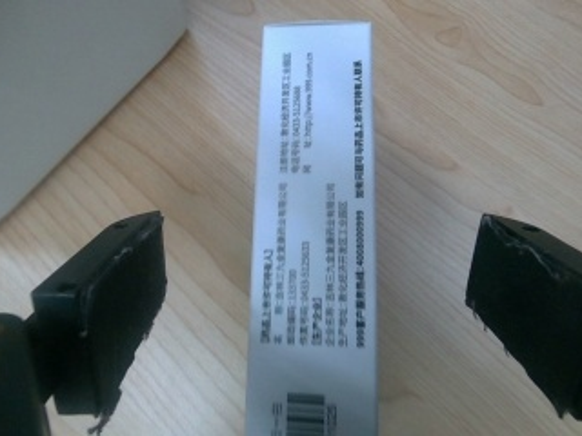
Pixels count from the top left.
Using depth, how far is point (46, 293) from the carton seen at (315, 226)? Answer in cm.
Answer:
approx 6.2cm
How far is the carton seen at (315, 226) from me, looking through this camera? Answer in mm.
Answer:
The depth is 102mm.
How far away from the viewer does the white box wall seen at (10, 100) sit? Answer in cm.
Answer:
That's 14.0cm.
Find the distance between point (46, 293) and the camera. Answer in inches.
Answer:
Somewhere near 2.4in.
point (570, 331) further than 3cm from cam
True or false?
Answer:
true
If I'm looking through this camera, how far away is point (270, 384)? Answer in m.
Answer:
Depth: 0.095m.
